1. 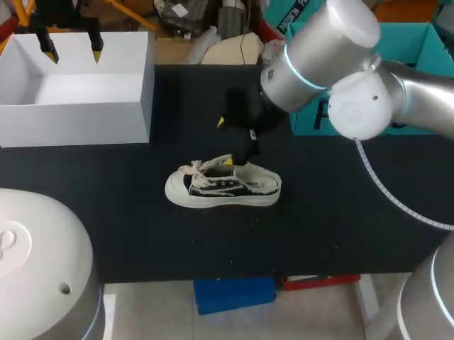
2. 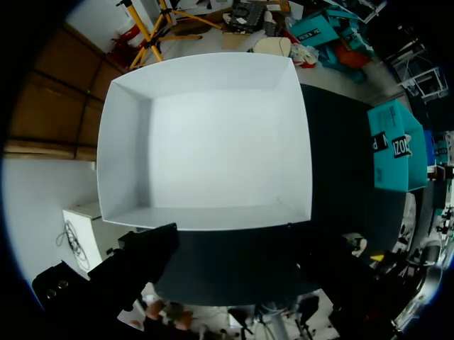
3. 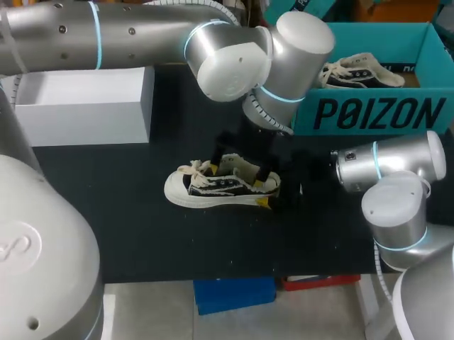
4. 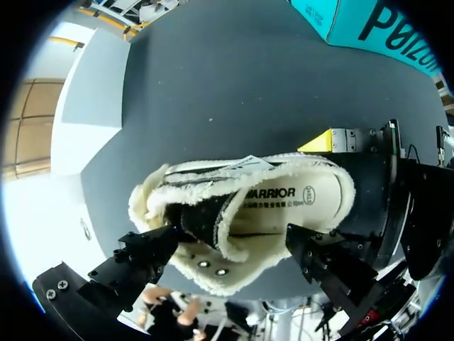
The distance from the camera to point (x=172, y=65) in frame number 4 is 19.0cm.
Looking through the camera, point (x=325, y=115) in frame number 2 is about 34.7cm away.
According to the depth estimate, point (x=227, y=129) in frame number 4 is 17.4cm from the camera.
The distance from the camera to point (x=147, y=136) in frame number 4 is 21.4cm.
